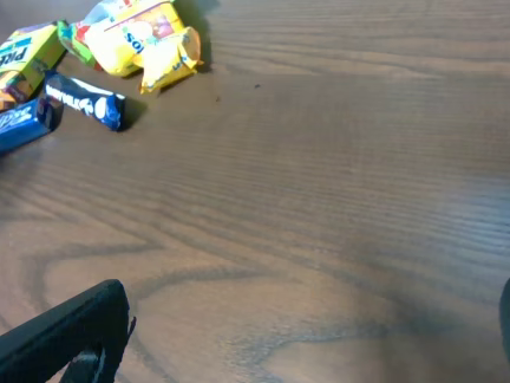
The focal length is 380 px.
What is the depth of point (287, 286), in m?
0.225
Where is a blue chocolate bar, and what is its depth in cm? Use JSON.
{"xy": [21, 124], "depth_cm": 37.6}
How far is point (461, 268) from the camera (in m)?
0.206
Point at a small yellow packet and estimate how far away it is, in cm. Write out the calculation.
Location: (171, 57)
Endpoints: (144, 71), (200, 45)
Apparent size = √((200 - 144)² + (71 - 45)²) = 62 px
True size ≈ 5.9 cm
Depth = focal length · true size / apparent size = 380 · 5.9 / 62 = 36.2 cm
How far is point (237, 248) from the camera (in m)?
0.250
